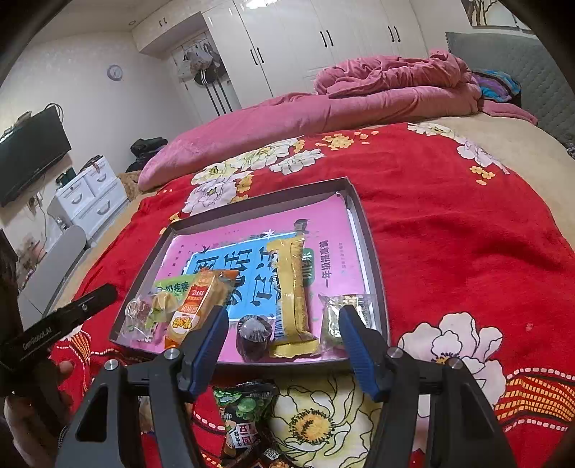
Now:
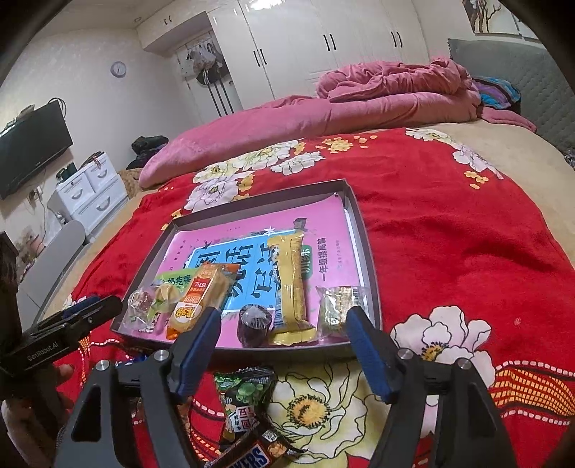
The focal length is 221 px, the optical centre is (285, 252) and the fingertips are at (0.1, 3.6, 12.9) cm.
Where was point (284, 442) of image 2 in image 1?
[286, 460]
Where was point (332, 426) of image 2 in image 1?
[336, 442]
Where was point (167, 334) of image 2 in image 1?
[165, 344]
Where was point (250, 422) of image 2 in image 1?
[251, 439]
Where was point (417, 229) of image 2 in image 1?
[423, 229]
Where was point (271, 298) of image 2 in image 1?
[272, 306]
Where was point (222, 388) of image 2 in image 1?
[221, 403]
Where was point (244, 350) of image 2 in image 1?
[243, 364]
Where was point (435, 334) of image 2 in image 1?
[445, 344]
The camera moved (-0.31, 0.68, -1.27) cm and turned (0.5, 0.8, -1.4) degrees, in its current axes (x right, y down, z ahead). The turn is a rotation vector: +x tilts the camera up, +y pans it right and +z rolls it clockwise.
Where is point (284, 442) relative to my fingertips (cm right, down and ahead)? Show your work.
Match in image 1: (286, 460)
Lens distortion: too large to triangulate
Depth by eye ≈ 9.9 cm
Right of the camera ≈ 0.0 cm
Down from the camera ≈ 11.7 cm
From the fingertips = (right, down, depth) - fingertips = (0.0, 11.7, 9.9) - (0.1, 3.6, 12.9) = (-0.1, 8.1, -3.0) cm
Is that point where the fingertips would close? no
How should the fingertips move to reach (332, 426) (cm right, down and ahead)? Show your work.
Match in image 1: (336, 442)
Lens distortion: too large to triangulate
Depth by eye ≈ 11.5 cm
Right of the camera ≈ 3.3 cm
Down from the camera ≈ 12.0 cm
From the fingertips = (right, down, depth) - fingertips = (3.3, 12.0, 11.5) - (0.1, 3.6, 12.9) = (3.2, 8.4, -1.4) cm
Is that point where the fingertips would close? no
